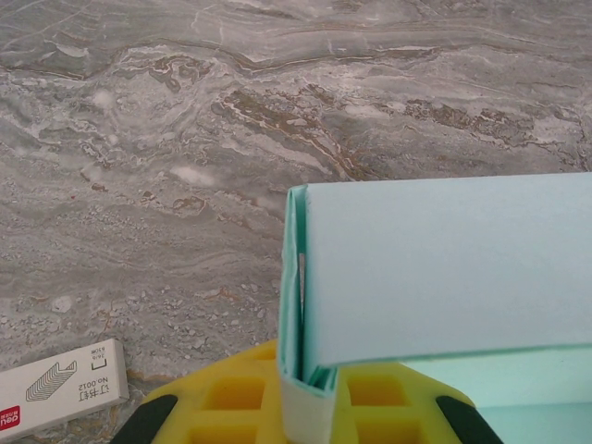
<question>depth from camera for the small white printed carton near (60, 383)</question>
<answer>Close to 17.4 cm.</answer>
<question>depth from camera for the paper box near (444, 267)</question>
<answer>Close to 5.6 cm.</answer>
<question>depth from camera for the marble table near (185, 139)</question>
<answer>Close to 28.0 cm.</answer>
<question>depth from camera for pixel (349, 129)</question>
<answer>Close to 30.3 cm.</answer>
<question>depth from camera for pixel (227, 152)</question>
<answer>Close to 27.7 cm.</answer>
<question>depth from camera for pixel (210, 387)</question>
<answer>Close to 6.6 cm.</answer>
